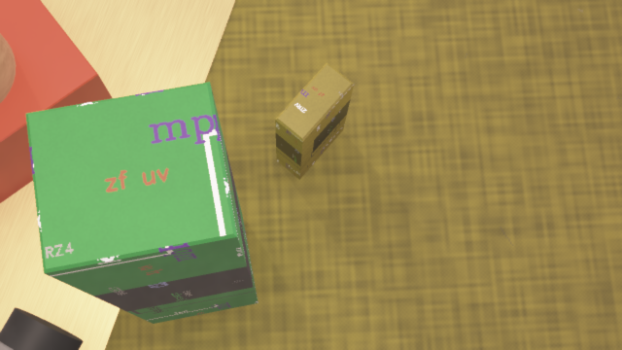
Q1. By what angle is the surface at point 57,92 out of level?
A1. 1°

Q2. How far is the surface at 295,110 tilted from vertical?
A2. 90°

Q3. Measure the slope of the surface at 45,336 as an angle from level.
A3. 20°

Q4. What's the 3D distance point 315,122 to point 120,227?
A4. 5.1 inches

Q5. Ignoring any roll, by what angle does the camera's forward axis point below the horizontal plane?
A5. 75°

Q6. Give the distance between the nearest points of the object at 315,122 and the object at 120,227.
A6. 1.1 inches

